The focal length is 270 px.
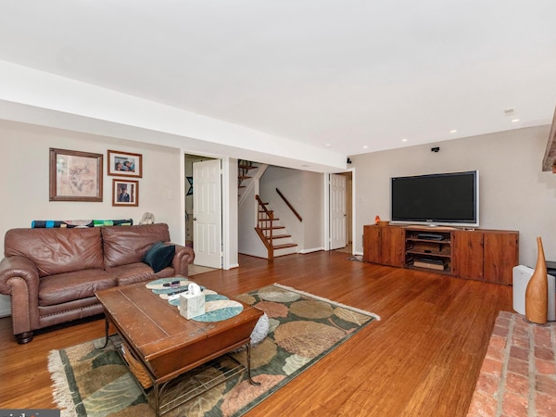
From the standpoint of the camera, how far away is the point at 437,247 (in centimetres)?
467

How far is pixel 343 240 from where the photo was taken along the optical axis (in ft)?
23.5

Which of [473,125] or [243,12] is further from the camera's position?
[473,125]

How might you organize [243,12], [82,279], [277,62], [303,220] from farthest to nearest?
[303,220] > [82,279] > [277,62] > [243,12]

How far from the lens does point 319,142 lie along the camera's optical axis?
4738 mm

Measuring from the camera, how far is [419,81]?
2.43 m

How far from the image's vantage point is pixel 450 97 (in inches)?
111

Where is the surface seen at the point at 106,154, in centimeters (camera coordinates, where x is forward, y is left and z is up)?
(362, 227, 72)

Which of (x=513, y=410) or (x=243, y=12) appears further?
(x=243, y=12)

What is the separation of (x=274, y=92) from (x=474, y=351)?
2.84 meters

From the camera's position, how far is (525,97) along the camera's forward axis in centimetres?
280

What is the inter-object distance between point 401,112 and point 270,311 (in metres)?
2.82

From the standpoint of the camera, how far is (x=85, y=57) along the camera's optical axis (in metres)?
2.11

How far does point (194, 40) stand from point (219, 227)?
3474 mm

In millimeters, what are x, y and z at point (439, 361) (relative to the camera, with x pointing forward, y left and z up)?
(1950, -1200, -1138)

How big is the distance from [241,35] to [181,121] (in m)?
1.64

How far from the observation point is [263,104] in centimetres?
297

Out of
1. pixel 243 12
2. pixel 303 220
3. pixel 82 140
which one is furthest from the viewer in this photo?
pixel 303 220

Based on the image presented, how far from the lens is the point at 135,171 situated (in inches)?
153

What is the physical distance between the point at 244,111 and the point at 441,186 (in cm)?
352

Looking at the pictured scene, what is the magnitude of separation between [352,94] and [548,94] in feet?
6.68

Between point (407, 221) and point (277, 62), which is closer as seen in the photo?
point (277, 62)

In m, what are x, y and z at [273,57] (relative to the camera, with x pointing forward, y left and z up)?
(2.06, 0.03, 1.15)
